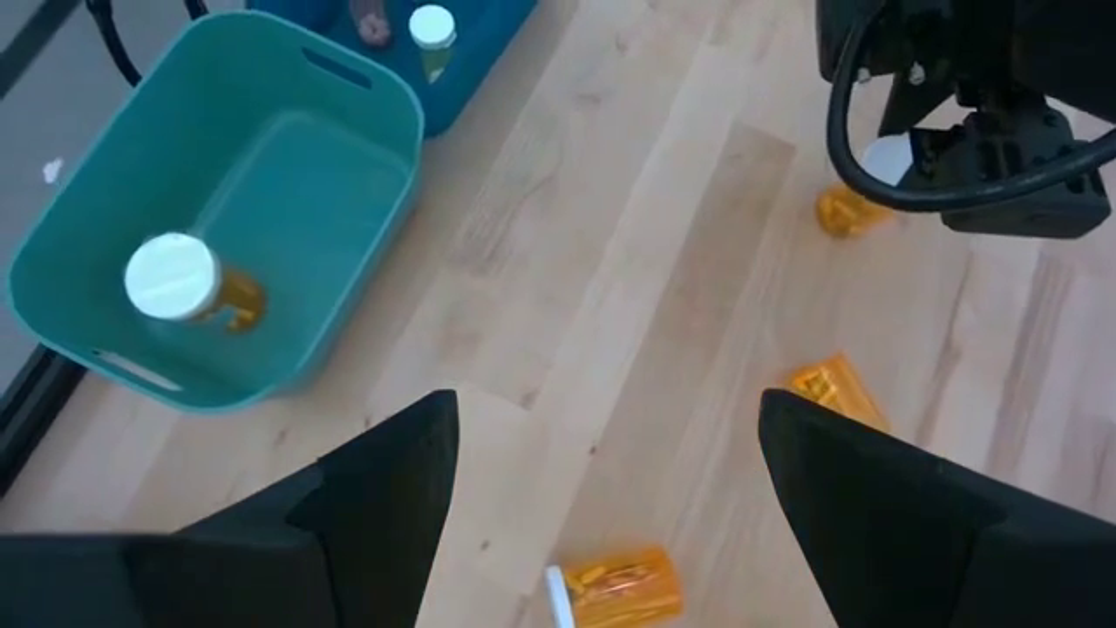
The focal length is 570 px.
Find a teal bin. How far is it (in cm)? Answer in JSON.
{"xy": [253, 156], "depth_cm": 37.1}
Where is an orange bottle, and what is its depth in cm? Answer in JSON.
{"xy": [618, 592], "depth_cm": 29.8}
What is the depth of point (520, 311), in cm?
36.5
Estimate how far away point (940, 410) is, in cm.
36.7
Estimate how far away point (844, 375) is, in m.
0.34
